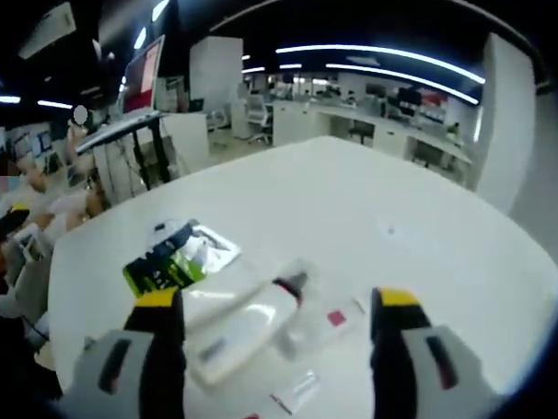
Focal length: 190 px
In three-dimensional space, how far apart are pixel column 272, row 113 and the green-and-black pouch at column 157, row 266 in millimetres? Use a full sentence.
A straight line from pixel column 272, row 113 to the green-and-black pouch at column 157, row 266 would be 3273 mm long.
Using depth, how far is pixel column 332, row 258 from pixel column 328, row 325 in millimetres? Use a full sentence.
As the crow flies, pixel column 332, row 258 to pixel column 328, row 325 is 119 mm.
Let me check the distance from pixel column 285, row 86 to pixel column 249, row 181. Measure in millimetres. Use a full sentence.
The distance from pixel column 285, row 86 to pixel column 249, row 181 is 4911 mm.
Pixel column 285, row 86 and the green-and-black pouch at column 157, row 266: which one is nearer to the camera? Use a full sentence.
Of pixel column 285, row 86 and the green-and-black pouch at column 157, row 266, the camera is closer to the green-and-black pouch at column 157, row 266.
